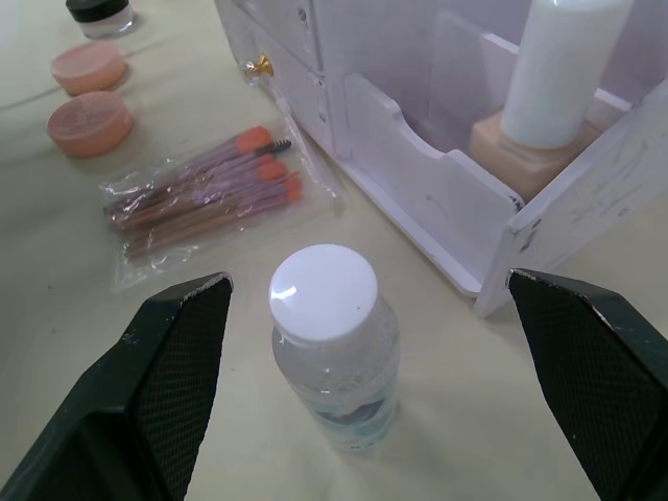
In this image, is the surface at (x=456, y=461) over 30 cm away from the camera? no
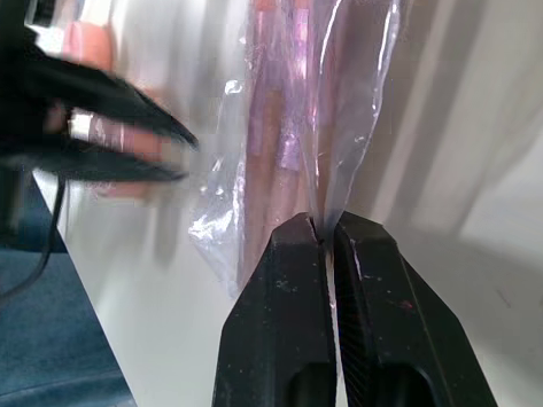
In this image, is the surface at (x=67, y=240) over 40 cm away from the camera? no
